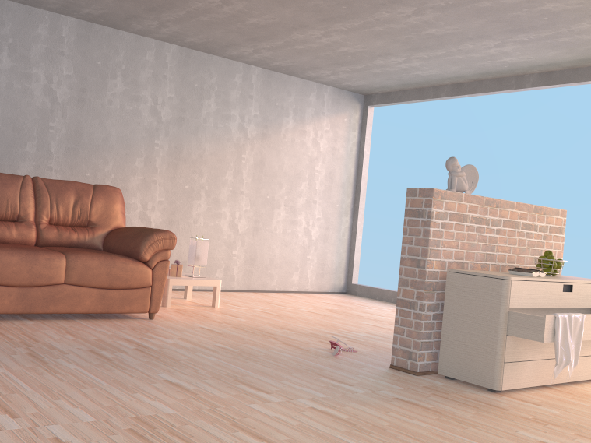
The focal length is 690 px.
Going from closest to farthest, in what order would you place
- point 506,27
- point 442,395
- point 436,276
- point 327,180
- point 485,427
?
point 485,427
point 442,395
point 436,276
point 506,27
point 327,180

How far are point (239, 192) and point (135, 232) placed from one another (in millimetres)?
2436

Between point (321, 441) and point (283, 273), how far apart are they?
5.40 meters

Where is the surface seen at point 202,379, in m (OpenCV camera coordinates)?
(-0.44, 0.75, 3.30)

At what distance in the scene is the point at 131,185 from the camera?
21.9ft

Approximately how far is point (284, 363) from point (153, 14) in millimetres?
3488

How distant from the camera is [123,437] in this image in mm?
2348

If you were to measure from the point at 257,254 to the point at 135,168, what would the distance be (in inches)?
68.4

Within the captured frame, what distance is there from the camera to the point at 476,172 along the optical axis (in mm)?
4197

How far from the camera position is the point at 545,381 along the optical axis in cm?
388

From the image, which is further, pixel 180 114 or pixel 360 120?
pixel 360 120

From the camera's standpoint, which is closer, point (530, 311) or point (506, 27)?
point (530, 311)

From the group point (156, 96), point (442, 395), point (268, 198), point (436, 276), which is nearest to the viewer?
point (442, 395)

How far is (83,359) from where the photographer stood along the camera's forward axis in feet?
11.4

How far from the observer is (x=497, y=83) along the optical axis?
7.06m

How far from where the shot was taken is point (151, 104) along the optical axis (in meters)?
6.76

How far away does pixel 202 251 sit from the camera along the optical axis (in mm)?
6111

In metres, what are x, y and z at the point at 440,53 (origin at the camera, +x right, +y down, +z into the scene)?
(1.32, -1.54, 6.32)

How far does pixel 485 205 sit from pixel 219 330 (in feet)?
6.47

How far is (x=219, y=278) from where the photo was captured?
7.38 metres

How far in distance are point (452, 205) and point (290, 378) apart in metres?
1.39

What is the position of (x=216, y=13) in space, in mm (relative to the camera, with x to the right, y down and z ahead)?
(-654, -1729, 5712)

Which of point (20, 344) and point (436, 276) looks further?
point (436, 276)
